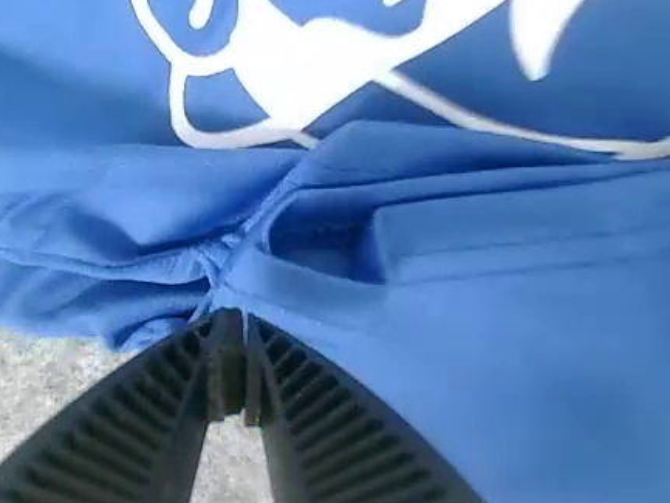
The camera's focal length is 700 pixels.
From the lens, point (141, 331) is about 0.15 metres away.
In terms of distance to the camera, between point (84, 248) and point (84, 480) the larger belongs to point (84, 248).
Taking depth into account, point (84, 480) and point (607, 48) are 0.12 metres apart.
